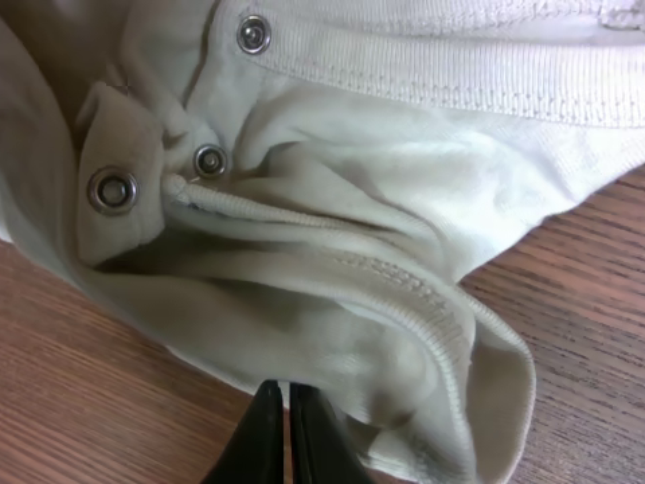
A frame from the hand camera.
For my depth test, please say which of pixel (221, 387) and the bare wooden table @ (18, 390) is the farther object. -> the bare wooden table @ (18, 390)
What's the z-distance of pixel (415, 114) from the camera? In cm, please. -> 10.2 cm
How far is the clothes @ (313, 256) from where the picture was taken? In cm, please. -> 10.0 cm
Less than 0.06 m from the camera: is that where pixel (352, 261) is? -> no
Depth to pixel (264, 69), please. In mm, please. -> 111 mm
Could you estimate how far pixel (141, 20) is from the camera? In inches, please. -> 4.6 in
